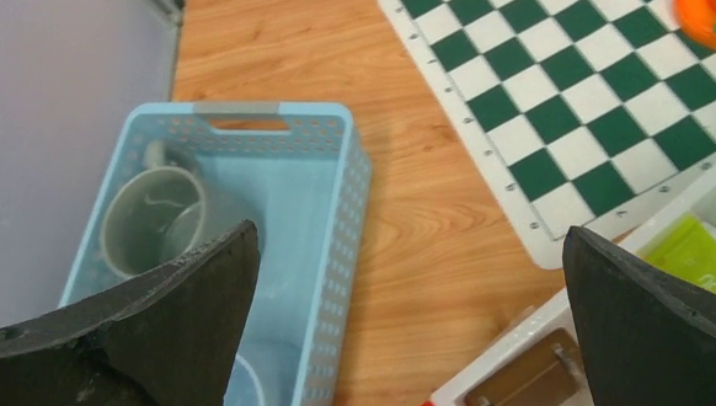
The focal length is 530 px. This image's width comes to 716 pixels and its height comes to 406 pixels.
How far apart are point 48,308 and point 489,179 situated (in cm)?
38.2

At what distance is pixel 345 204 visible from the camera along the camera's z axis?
40.5 centimetres

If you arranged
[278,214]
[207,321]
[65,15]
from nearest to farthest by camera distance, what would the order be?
[207,321]
[278,214]
[65,15]

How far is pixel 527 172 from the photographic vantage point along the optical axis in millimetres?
426

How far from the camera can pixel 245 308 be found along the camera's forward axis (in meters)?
0.144

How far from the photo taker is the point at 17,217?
1.500ft

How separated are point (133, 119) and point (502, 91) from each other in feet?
1.047

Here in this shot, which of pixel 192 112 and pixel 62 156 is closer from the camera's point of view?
pixel 192 112

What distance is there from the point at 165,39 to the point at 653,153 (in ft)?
1.770

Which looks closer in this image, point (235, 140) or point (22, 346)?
point (22, 346)

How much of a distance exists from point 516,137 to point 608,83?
9.1 centimetres

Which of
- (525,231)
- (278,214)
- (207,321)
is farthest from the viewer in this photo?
(278,214)

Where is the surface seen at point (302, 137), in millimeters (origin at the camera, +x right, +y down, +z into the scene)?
(-46, -56, 452)

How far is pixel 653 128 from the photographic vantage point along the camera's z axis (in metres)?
0.403

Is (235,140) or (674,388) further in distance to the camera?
(235,140)

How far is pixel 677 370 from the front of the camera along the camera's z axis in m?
0.083

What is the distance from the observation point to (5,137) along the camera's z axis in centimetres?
45.4

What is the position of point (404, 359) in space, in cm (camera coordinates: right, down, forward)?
(3.7, 12.0, 41.2)

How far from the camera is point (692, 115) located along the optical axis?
39.5 cm

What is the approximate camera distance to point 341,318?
422mm

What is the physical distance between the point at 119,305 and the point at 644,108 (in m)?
0.429

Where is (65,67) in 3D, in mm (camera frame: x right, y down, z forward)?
(-269, -127, 516)

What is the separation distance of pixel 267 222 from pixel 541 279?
0.790ft
